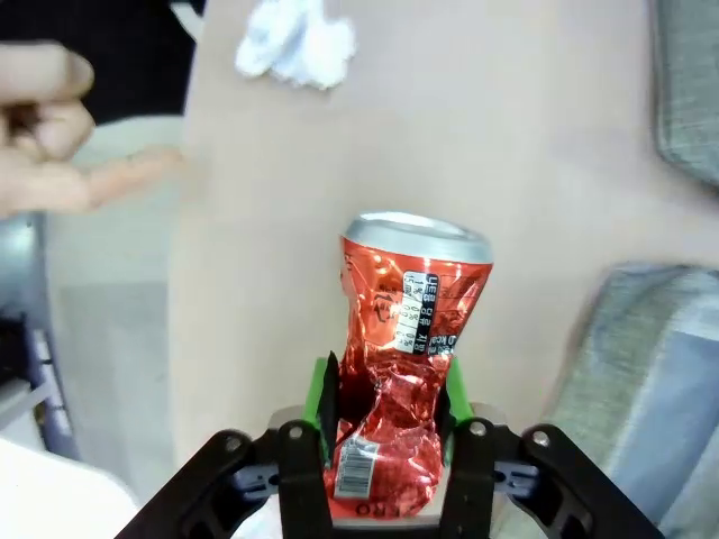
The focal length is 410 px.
**Question:** Nearer to camera: the spot at (478,449), or the spot at (28,238)?
**Answer:** The spot at (478,449).

**Question:** depth of the spot at (394,152)
(in inches)
**Answer:** 8.5 in.

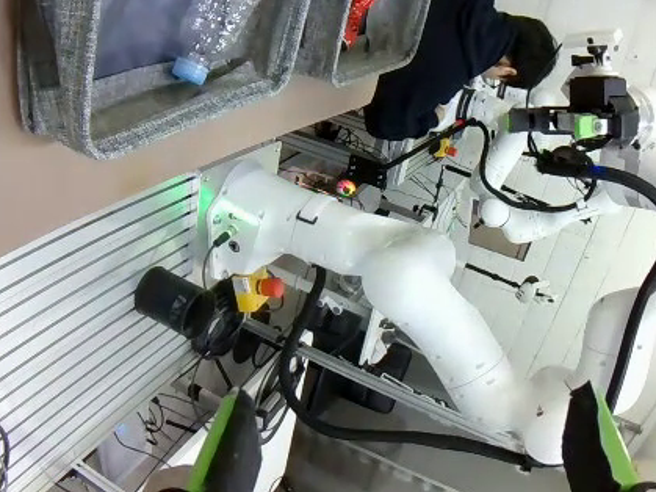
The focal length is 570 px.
**Question:** Nearer to camera: the spot at (157,124), or the spot at (387,223)?
**Answer:** The spot at (157,124).

**Question:** depth of the spot at (241,2)
(in inches)
**Answer:** 18.7 in.

